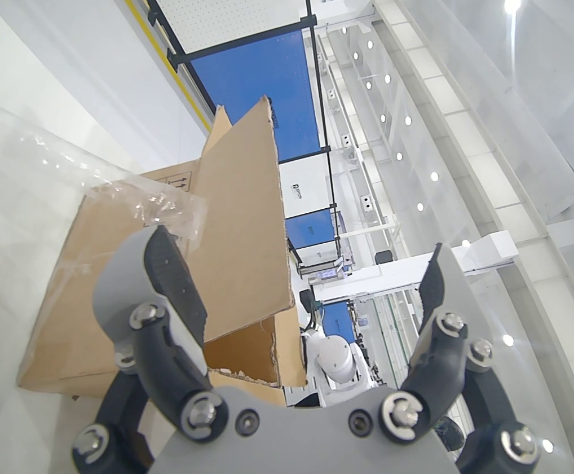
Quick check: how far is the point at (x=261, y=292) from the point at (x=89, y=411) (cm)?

Approximately 26.7 centimetres.

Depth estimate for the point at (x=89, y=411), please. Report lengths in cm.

The point at (x=89, y=411) sits about 29.4 centimetres away.

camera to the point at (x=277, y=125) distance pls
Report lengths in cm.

Estimated at 280.3 centimetres.

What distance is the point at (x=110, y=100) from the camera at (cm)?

Looks like 140.6 centimetres.

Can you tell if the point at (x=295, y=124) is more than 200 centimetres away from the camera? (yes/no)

Yes.

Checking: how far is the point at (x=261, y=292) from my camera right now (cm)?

19.4 centimetres or so.

